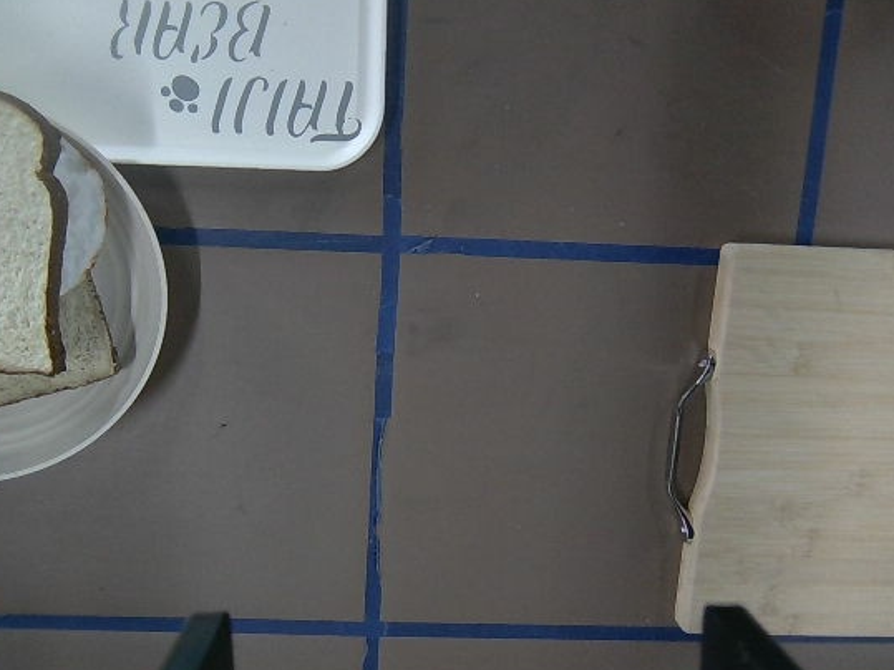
The arm's lateral step to align the jaws with the plate at pixel (24, 438) is 22.8 cm left.
Along where the gripper points, the separation between its tips and the plate at pixel (24, 438) is 27.4 cm.
